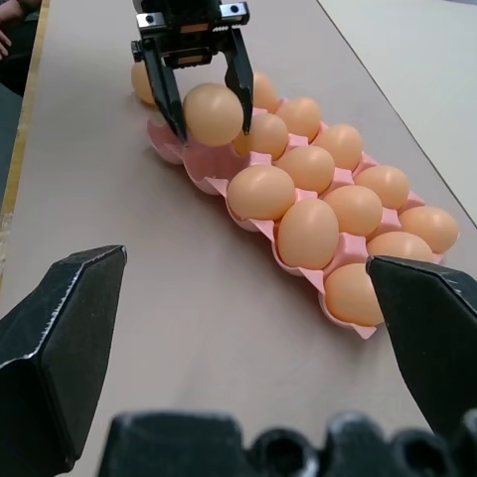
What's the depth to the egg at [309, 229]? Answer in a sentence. The range from the camera to the egg at [309, 229] is 243 millimeters.
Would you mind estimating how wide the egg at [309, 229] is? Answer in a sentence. The real width of the egg at [309, 229] is roughly 38 millimeters.
